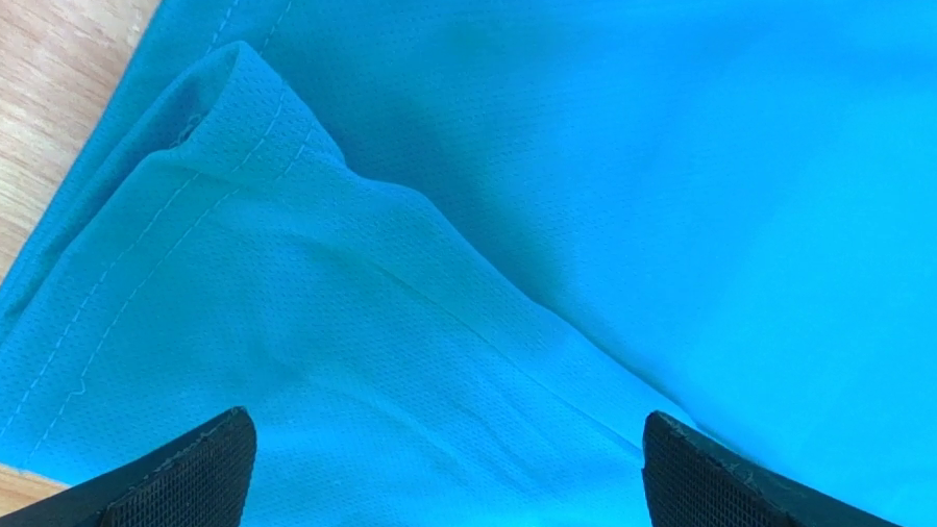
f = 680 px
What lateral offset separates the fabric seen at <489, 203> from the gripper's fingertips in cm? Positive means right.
1.0
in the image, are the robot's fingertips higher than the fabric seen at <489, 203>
no
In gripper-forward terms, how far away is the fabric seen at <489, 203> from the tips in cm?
4.8
